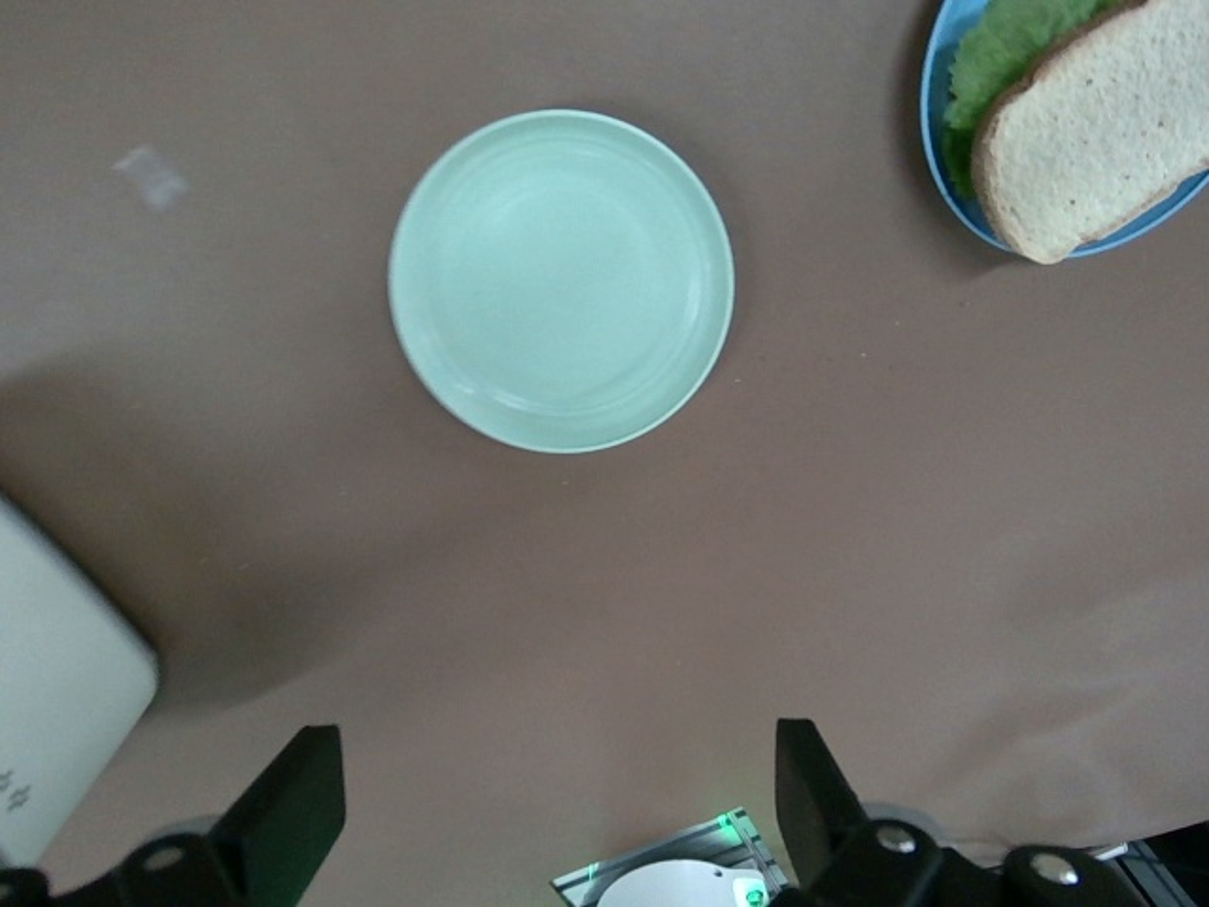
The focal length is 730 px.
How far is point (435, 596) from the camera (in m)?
0.536
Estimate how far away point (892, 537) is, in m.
0.541
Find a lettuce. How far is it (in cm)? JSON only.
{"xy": [1013, 33], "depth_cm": 38.5}
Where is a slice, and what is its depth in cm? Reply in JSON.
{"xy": [1102, 131], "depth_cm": 38.7}
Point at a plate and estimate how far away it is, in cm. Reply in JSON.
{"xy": [563, 273], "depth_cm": 43.8}
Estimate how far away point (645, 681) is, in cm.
58.3
